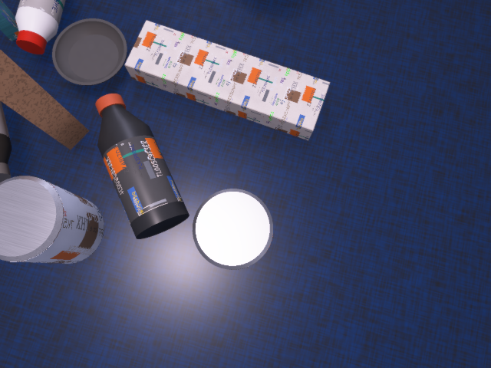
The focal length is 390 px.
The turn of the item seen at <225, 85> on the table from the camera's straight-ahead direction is 72°.
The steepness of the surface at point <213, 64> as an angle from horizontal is 0°.
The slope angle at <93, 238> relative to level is 90°.
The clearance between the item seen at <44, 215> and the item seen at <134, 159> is 31 millimetres.
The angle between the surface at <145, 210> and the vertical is 79°.
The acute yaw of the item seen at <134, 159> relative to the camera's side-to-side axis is 64°.
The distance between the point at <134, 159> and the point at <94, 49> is 182 millimetres.
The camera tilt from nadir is 13°.
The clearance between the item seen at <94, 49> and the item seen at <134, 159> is 33 millimetres.
